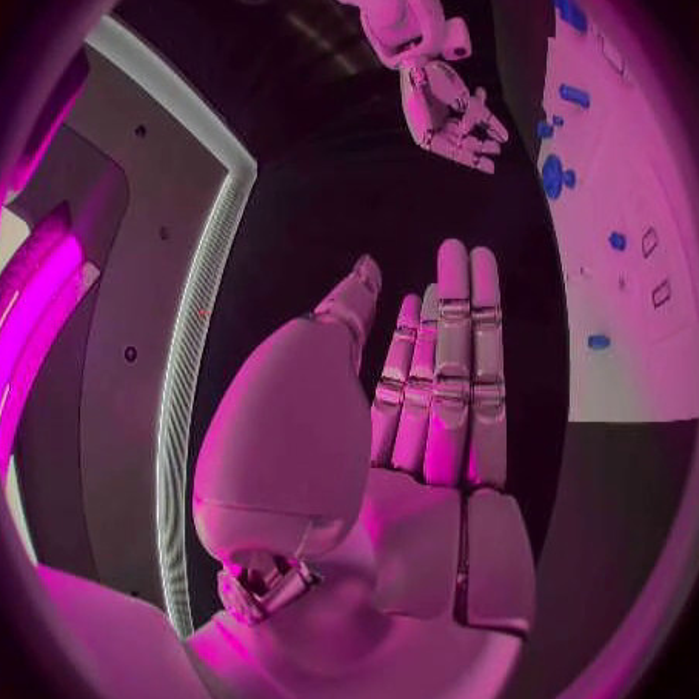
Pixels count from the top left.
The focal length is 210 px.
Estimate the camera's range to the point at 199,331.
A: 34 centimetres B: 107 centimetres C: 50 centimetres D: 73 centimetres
B
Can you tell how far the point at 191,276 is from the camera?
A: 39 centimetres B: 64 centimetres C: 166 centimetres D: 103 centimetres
D
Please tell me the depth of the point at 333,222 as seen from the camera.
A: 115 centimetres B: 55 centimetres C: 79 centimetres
C
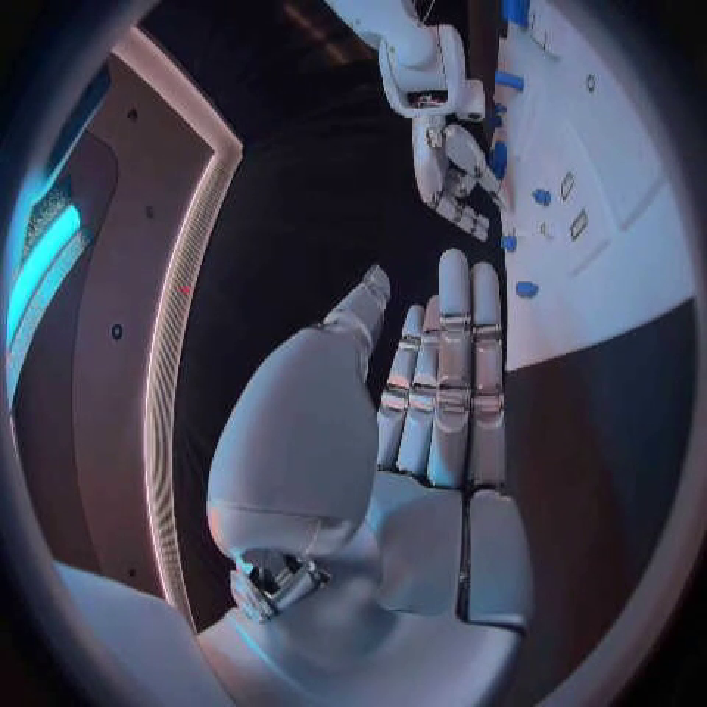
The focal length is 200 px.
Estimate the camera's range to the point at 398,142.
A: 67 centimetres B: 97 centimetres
A
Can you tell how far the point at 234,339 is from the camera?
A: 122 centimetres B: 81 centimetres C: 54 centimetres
B
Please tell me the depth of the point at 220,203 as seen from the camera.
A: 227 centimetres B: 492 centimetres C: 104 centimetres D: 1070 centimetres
C
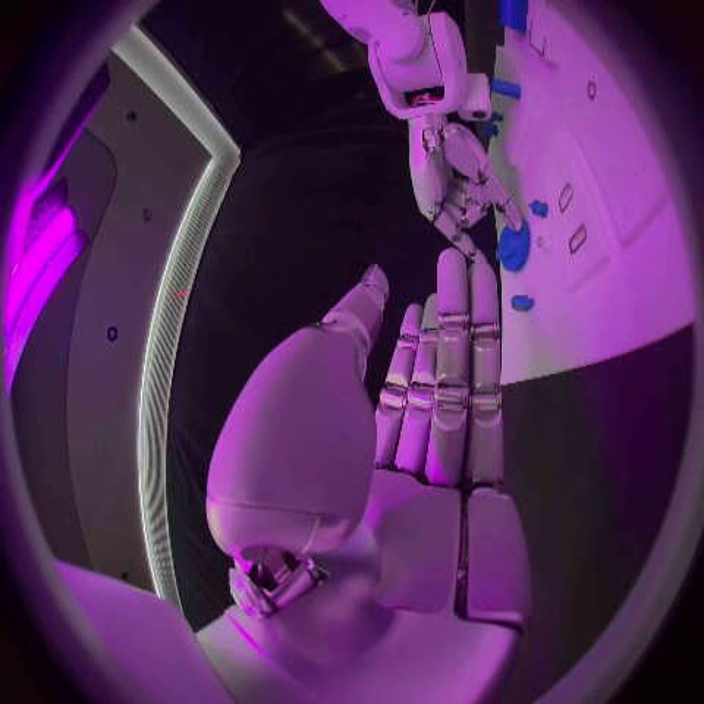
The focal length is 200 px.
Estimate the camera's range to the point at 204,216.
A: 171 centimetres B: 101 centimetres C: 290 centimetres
B
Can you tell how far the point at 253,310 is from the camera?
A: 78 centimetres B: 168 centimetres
A
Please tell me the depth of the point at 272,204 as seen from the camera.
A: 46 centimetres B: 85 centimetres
B
